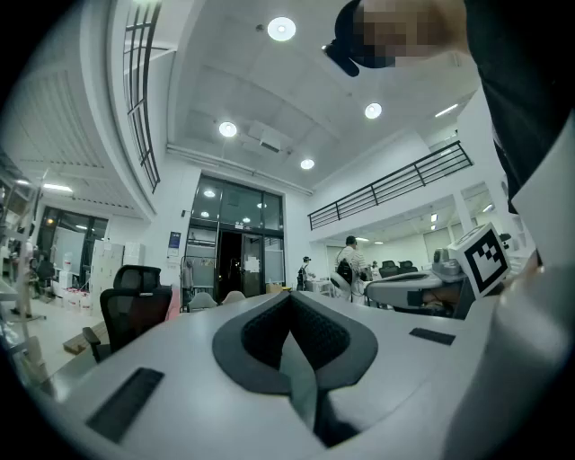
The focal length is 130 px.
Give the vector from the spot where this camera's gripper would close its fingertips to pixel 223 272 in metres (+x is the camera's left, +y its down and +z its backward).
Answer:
(2.129, 1.435, -3.935)

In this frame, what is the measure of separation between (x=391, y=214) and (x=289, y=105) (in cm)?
472.1

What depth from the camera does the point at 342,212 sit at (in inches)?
198.54

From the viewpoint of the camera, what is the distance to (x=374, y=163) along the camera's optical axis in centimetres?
421.5

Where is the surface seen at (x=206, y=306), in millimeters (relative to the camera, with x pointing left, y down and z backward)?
(1408, 1369, -1918)

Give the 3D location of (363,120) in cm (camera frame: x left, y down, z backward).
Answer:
(-277.6, -394.8, -389.4)

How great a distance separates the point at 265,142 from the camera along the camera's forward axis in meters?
3.62

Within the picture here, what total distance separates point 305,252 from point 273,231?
164.3 cm

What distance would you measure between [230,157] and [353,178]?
193.14 inches

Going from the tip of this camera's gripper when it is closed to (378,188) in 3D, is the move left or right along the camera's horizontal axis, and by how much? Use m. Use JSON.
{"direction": "right", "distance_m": 3.001}

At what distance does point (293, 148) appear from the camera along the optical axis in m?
5.22

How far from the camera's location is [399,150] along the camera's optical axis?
3451 mm

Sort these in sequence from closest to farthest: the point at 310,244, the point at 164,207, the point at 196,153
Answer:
the point at 164,207, the point at 196,153, the point at 310,244

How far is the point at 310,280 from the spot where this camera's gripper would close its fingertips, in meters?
4.52

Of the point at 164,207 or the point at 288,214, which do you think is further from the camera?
the point at 288,214

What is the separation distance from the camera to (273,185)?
18.872ft

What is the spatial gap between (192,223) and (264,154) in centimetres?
342.2

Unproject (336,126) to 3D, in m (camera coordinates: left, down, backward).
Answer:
(-1.809, -3.816, -4.284)

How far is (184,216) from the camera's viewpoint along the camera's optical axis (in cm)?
344.0

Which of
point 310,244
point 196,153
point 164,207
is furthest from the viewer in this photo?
point 310,244

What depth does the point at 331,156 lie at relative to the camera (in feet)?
18.19

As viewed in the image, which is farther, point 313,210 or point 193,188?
point 313,210

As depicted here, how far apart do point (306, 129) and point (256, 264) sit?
536.5 cm

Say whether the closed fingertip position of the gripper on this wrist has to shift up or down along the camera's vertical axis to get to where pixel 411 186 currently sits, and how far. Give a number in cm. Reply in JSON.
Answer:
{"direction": "up", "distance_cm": 125.5}

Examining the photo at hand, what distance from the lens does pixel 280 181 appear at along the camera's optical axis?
217.42 inches

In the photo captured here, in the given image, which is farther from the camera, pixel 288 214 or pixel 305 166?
pixel 288 214

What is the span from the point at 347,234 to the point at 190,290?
18.805 feet
